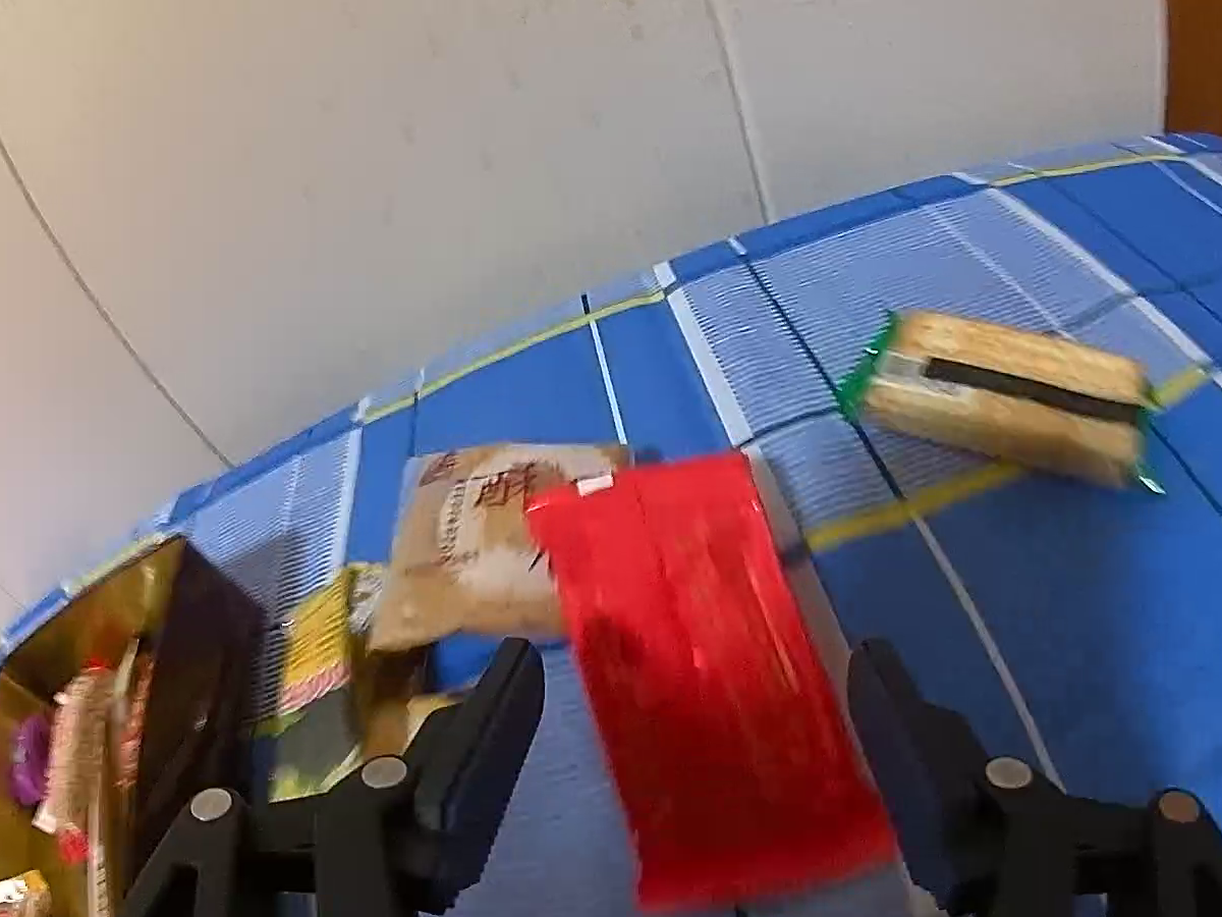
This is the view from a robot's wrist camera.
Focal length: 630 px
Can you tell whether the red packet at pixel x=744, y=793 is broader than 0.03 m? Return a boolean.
True

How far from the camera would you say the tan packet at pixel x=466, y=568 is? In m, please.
Roughly 0.170 m

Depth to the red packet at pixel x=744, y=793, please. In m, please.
Roughly 0.128 m

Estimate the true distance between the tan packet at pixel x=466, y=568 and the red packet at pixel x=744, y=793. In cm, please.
Roughly 9.8 cm

